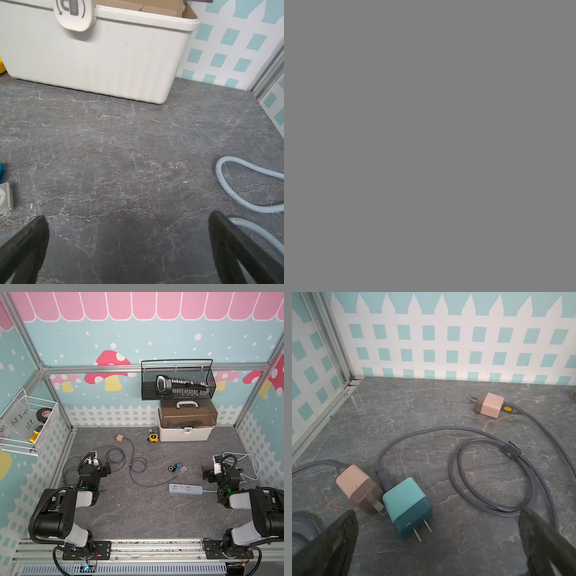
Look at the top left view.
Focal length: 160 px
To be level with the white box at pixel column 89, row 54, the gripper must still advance 21.0 centimetres.
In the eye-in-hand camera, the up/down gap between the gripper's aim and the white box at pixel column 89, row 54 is 8.5 centimetres up.
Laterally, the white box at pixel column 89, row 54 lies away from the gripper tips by 5.9 centimetres left.
